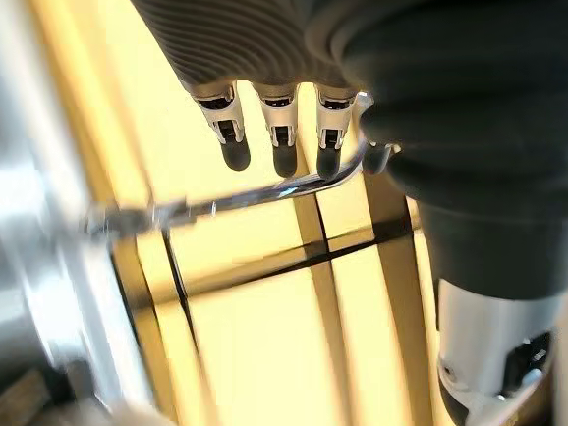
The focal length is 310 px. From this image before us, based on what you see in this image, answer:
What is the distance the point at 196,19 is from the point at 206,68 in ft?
0.062

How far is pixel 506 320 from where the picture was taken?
0.228ft

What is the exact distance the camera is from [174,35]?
0.087 m

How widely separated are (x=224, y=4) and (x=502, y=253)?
83 millimetres

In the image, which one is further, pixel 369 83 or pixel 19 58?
pixel 19 58

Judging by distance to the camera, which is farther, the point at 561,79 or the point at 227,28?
the point at 227,28

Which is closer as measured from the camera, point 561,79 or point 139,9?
point 561,79

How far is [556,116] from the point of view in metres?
0.051

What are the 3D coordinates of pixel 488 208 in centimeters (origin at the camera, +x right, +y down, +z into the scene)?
(4.2, -0.1, 6.2)

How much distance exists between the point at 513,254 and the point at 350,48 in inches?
2.20

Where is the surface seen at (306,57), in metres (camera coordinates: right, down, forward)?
(0.006, -0.042, 0.087)

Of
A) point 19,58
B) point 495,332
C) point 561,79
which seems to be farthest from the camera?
point 19,58

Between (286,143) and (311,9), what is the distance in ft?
0.384

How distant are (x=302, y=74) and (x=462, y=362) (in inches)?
3.76

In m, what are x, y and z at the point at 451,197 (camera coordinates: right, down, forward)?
(0.037, -0.003, 0.066)

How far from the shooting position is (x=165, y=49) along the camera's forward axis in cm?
9.3

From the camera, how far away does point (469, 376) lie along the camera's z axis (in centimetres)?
8.0

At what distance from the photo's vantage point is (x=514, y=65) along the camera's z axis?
0.050 metres

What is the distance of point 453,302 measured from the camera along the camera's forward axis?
0.254 feet

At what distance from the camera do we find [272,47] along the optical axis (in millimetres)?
86

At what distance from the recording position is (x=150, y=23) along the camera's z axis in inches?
3.33

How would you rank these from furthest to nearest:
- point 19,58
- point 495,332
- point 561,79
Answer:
point 19,58, point 495,332, point 561,79
